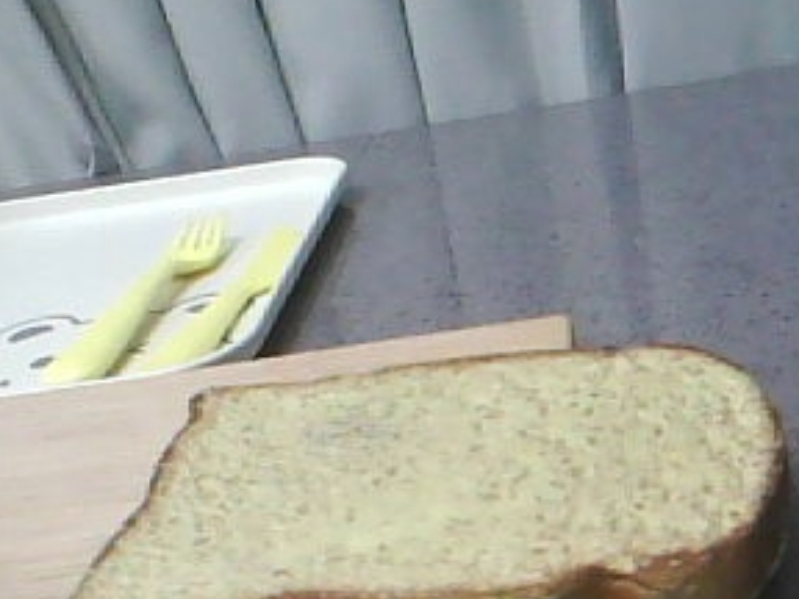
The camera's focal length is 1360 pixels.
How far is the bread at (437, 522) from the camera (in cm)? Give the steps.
Real size: about 14.1 cm
Endpoints: (91, 564), (783, 482)
Size in pixels = sqrt((783 - 91)^2 + (564 - 482)^2) = 697 px
Distance from the camera = focal length * real size / size in pixels = 1360 * 14.1 / 697 = 27.5 cm
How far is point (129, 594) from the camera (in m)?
0.267
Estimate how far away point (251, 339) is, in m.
0.449
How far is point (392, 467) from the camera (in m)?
0.297
